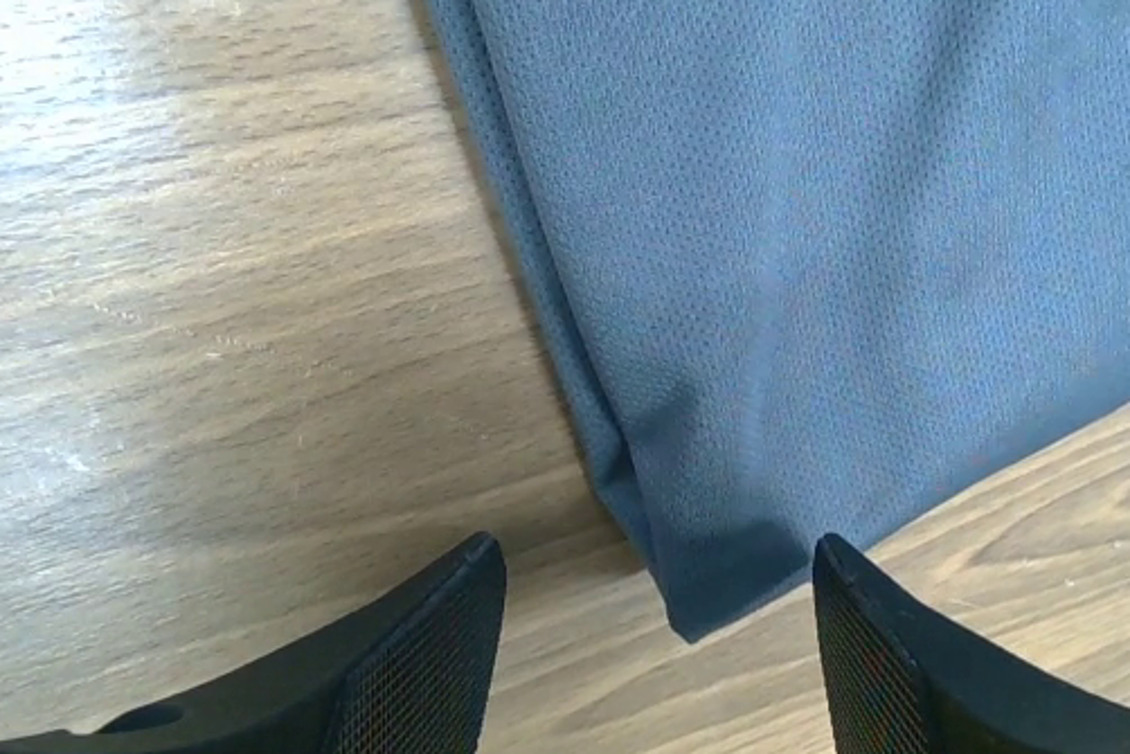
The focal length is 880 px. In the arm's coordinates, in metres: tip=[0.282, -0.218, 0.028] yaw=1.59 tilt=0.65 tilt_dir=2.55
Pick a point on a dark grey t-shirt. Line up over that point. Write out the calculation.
Dark grey t-shirt: at (908, 185)
Spot straight below the gripper: (635, 533)
Error right in the picture ≈ 0.053 m
Error up in the picture ≈ 0.058 m
Picture right, in the arm's axes = (cos(yaw), sin(yaw)) = (cos(1.59), sin(1.59)) = (-0.019, 1.000)
Picture up, in the arm's axes = (-sin(yaw), cos(yaw)) = (-1.000, -0.019)
Move = error right × picture right + error up × picture up = 0.053 × (-0.019, 1.000) + 0.058 × (-1.000, -0.019) = (-0.059, 0.052) m
Target = tip + move = (0.282, -0.218) + (-0.059, 0.052) = (0.223, -0.166) m
Length of the move = √((-0.059)² + 0.052²) = 0.079 m
Lined up already (within 0.02 m)? 0.079 ≥ 0.02, so no
